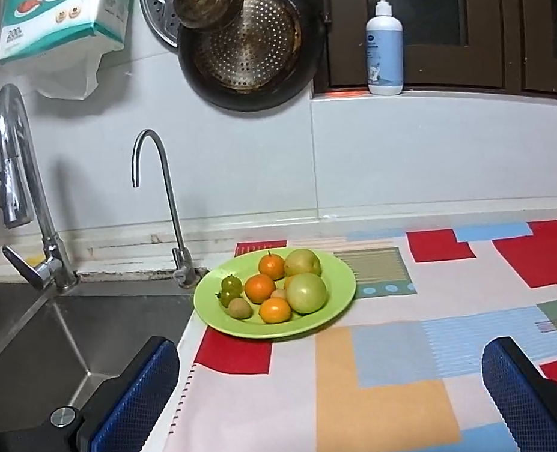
please estimate depth for the point at (x=133, y=102)
(in centimetres) Round it. Spell it out.
Answer: fifty-nine centimetres
What distance separates the point at (x=157, y=239) from the point at (x=46, y=254)? (in centimetres) Round it. Spell it out.
Answer: twenty-two centimetres
What's the z-distance of the point at (x=157, y=239) from the camera? (in centimetres) Round it. Spell it out.
Answer: sixty-seven centimetres
What's the camera depth reading for the point at (x=369, y=197)? (in centimetres) Round it. Spell it out.
Answer: sixty-two centimetres
does the point at (x=46, y=254) exceed 30 centimetres in distance from the camera
Return a boolean.
Answer: true
How far are the point at (x=244, y=156) and the point at (x=368, y=199) from each other? (in centimetres) Round it. Spell it out.
Answer: twenty-two centimetres
Can you tell how far the point at (x=244, y=156) is from the camera? (in centimetres) Round it. Spell it out.
Answer: sixty-one centimetres
